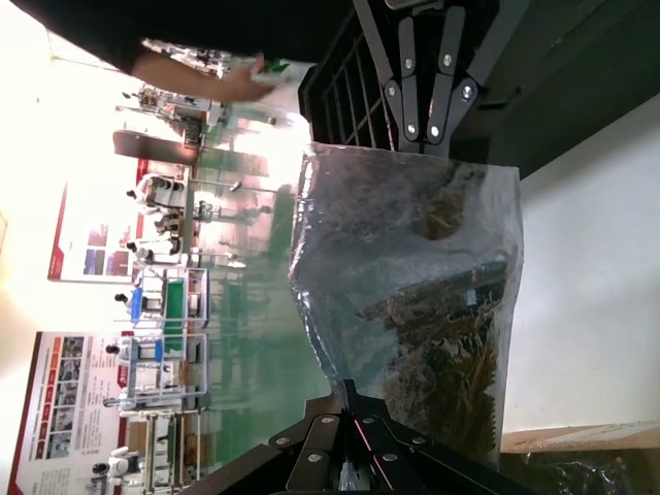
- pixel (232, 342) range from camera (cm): 487.1
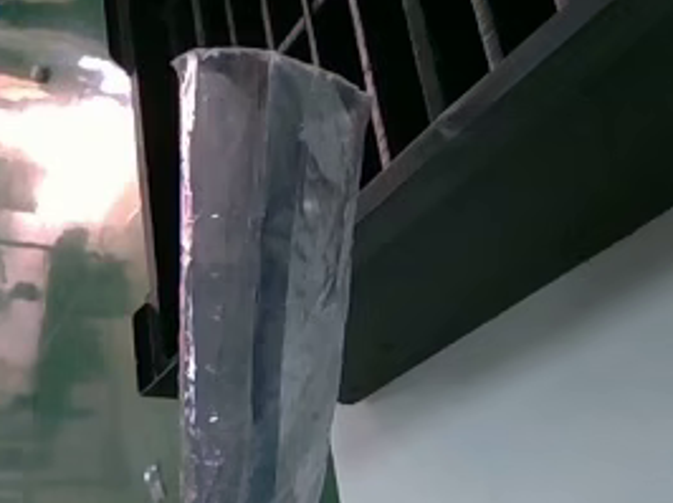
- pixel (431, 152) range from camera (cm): 43.3
